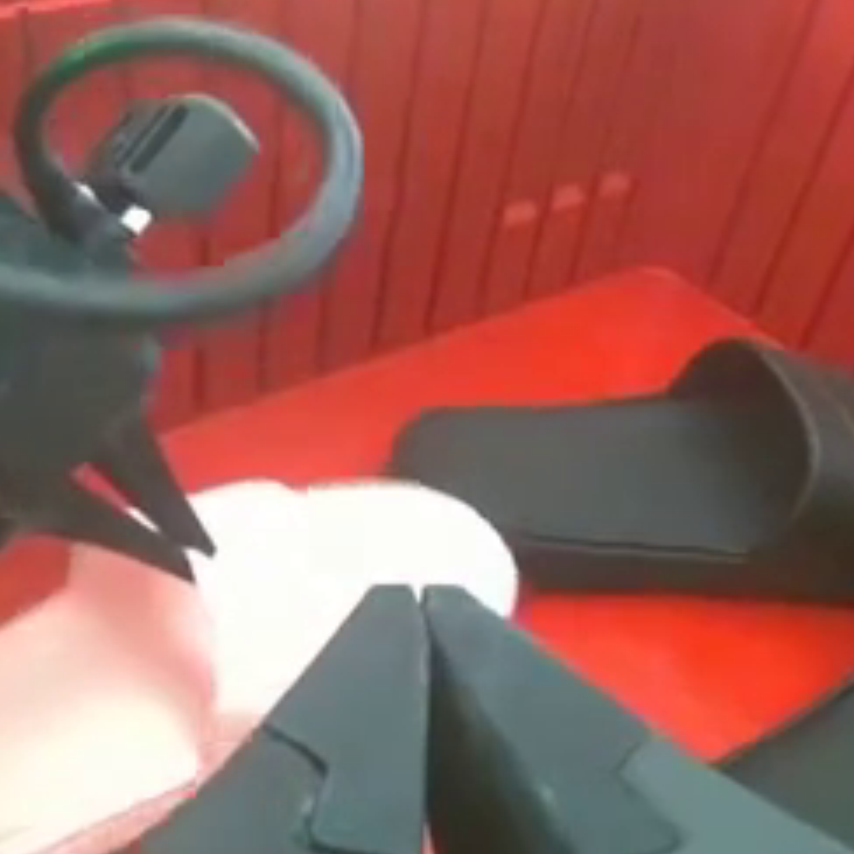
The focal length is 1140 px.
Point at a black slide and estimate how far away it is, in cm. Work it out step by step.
Pixel: (747, 488)
Endpoints: (717, 594), (730, 342)
Span in pixels = √((730 - 717)² + (594 - 342)²) = 252 px
Actual span ≈ 10.4 cm
Distance from the camera = focal length · actual span / span in pixels = 1140 · 10.4 / 252 = 47.0 cm
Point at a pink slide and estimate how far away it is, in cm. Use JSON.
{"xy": [15, 761], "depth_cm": 32.0}
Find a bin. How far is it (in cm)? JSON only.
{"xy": [764, 110], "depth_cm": 54.2}
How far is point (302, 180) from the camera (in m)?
0.451
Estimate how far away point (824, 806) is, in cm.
35.8
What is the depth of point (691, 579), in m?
0.444
